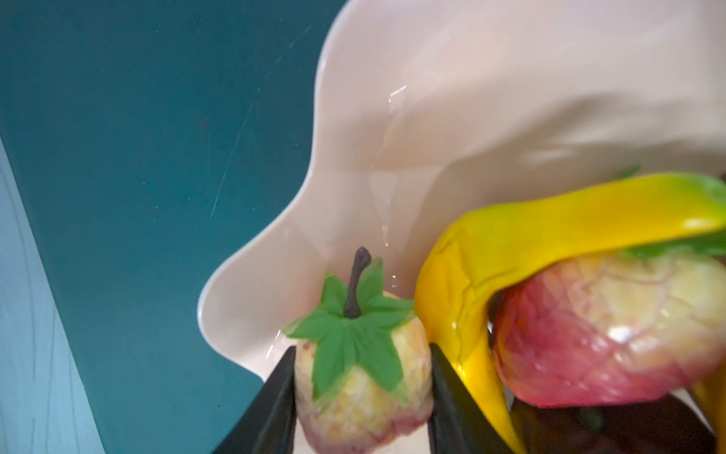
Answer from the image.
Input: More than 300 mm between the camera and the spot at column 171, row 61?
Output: No.
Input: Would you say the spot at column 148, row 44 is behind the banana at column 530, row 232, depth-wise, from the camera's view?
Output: Yes.
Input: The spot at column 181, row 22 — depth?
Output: Maybe 145 mm.
